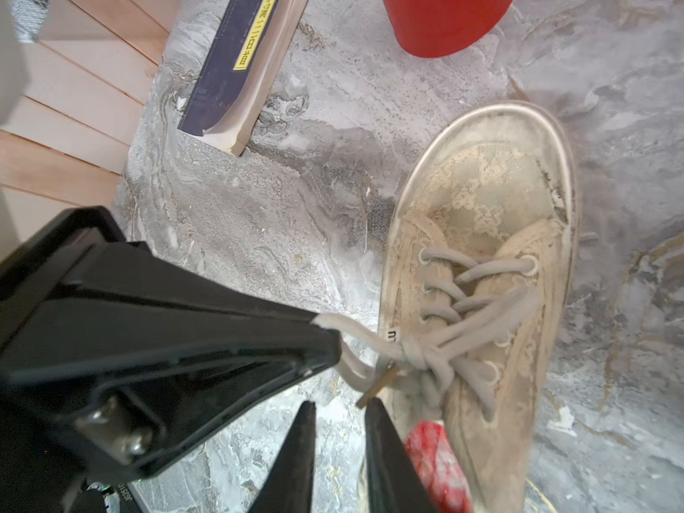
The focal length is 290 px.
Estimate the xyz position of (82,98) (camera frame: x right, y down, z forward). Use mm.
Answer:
(-389, -221, 427)

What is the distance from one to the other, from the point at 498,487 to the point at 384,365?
0.054m

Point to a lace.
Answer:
(371, 344)

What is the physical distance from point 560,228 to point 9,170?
0.633 m

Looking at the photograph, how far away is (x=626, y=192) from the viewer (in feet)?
0.508

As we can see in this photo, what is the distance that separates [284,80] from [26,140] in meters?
0.393

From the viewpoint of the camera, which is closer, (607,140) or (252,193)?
(607,140)

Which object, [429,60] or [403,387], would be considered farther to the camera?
[429,60]

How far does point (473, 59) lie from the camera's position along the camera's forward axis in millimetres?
207

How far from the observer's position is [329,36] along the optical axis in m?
0.281

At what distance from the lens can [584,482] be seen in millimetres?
146

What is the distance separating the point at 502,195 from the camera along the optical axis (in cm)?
14.5

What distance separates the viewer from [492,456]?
0.103 m

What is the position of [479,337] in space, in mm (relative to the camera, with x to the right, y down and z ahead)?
(52, 29, 110)

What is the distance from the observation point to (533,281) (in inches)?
4.77

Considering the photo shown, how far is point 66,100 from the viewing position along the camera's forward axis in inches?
16.37

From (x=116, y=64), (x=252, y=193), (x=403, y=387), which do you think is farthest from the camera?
(x=116, y=64)

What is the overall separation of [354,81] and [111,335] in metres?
0.259
